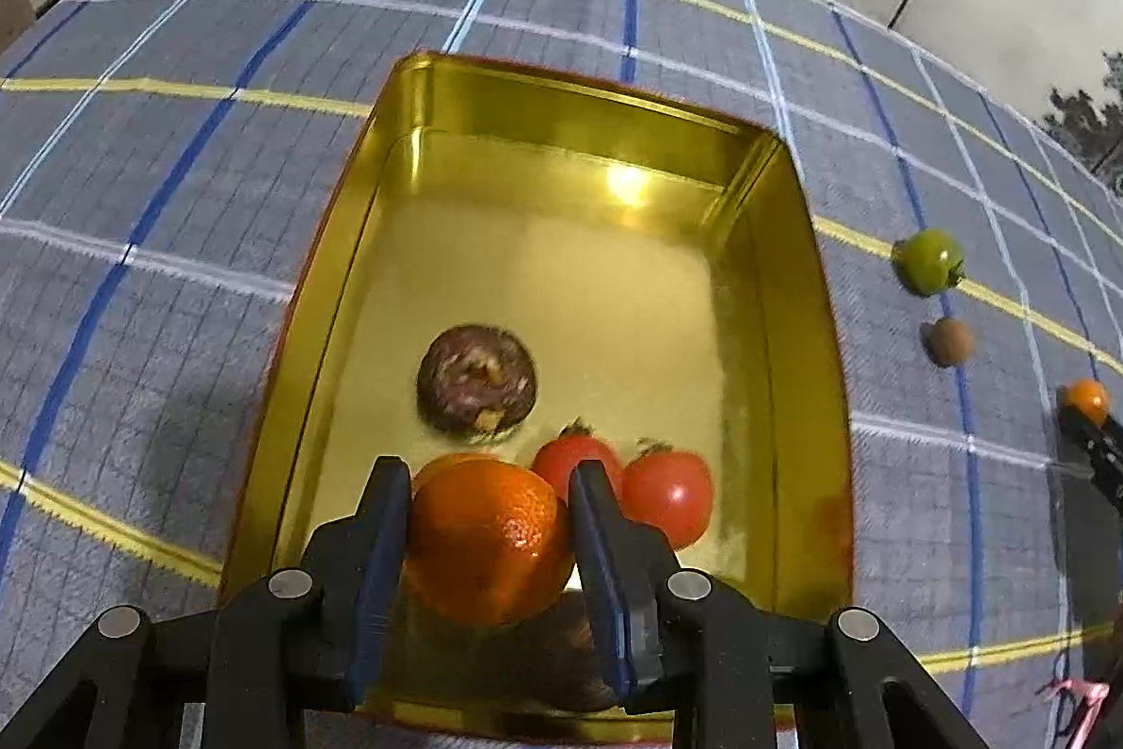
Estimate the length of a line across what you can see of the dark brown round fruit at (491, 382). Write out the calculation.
Actual size ~ 3.9 cm
Edge pixels: (416, 382), (537, 382)
Size in pixels = 537 - 416 = 121 px
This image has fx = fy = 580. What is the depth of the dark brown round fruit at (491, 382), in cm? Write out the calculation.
Distance from the camera = focal length * actual size / size in pixels = 580 * 3.9 / 121 = 18.7 cm
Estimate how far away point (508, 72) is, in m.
0.228
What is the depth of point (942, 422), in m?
0.219
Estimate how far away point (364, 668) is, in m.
0.067
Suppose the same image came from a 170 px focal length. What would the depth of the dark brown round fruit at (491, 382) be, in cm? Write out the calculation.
Distance from the camera = focal length * actual size / size in pixels = 170 * 3.9 / 121 = 5.5 cm
